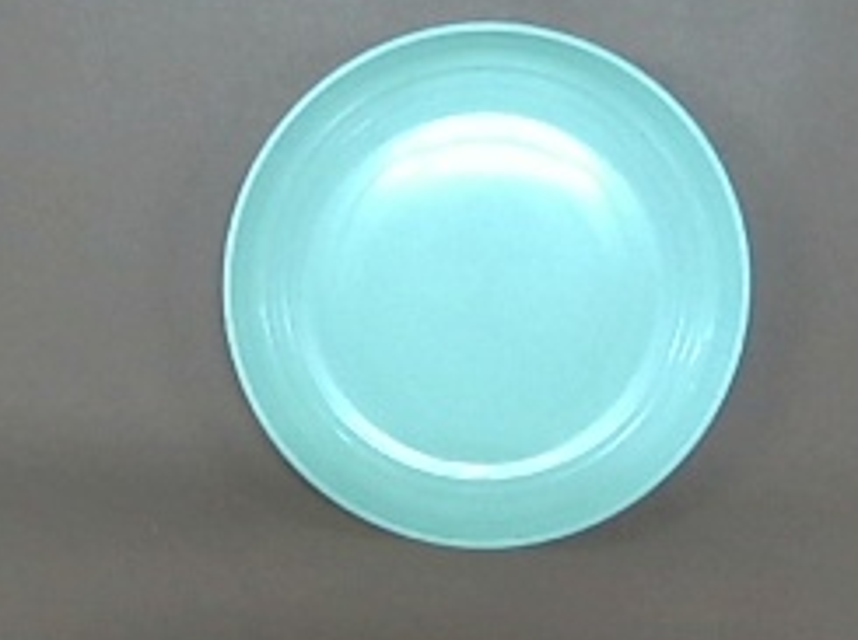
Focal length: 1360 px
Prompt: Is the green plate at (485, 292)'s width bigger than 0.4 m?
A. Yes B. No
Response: B.

